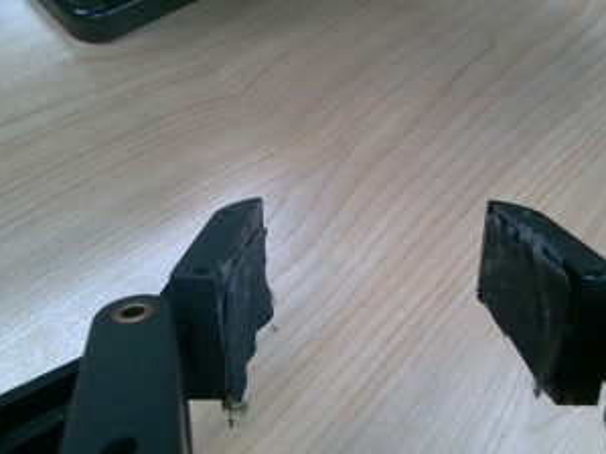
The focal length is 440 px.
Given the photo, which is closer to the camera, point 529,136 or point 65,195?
point 65,195

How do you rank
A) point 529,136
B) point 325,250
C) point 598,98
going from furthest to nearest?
point 598,98 > point 529,136 > point 325,250

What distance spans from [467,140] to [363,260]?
8.4cm

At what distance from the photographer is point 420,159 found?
0.645 feet

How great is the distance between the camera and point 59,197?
157 mm

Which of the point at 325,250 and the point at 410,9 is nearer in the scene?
the point at 325,250

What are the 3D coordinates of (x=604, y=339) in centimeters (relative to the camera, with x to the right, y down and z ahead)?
(5.0, 1.9, 6.9)

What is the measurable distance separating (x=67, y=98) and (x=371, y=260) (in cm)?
13.2

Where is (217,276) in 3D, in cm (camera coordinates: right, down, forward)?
(-1.4, 0.8, 7.3)

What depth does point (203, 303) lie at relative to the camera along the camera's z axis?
2.85 inches

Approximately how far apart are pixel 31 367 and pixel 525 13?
296 millimetres

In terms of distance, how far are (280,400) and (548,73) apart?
0.729 ft

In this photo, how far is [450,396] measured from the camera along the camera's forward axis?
0.160 metres

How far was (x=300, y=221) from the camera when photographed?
6.81 inches

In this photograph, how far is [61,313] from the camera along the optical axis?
14.4 centimetres

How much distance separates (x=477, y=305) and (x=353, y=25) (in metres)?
0.146

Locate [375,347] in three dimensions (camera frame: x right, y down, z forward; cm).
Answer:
(2.7, 4.5, 16.1)

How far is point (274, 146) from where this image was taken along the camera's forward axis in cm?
18.3

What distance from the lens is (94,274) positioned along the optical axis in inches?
5.92

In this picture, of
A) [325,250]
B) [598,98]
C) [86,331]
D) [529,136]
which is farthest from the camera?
[598,98]

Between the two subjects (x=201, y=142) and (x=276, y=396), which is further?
(x=201, y=142)

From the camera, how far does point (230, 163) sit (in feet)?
0.576

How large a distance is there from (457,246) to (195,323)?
0.455ft
